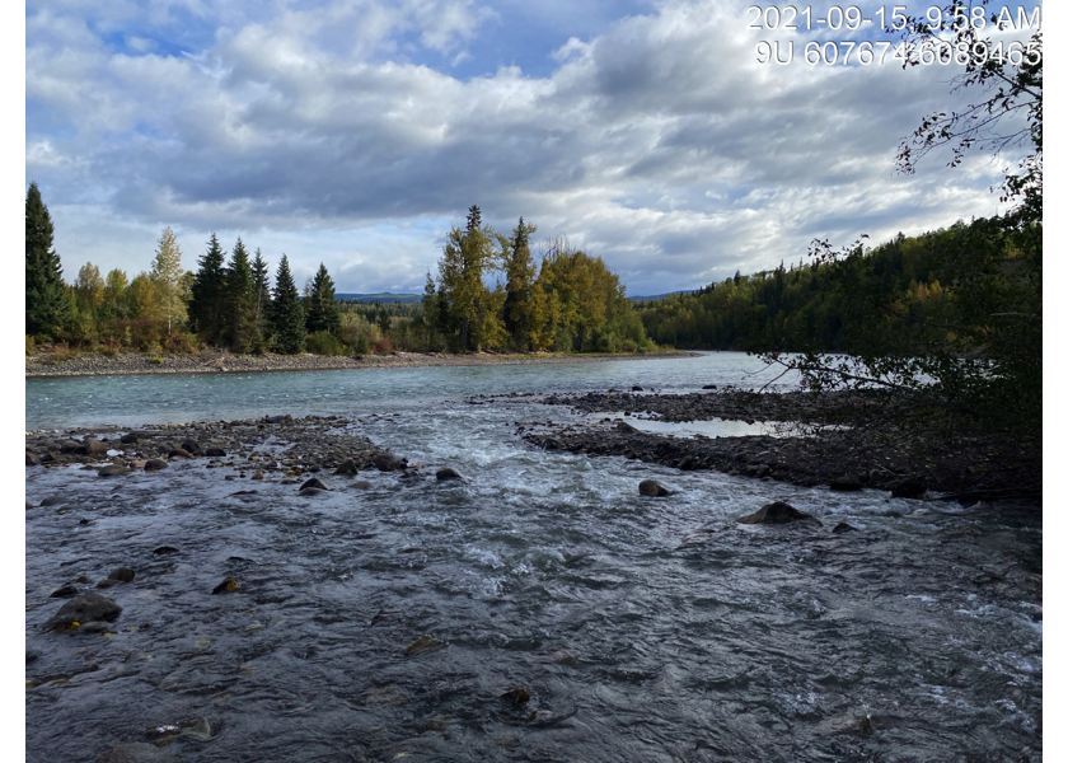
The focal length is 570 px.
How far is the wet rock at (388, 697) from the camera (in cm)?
411.7
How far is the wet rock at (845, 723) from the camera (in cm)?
377.5
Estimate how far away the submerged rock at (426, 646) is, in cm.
485.4
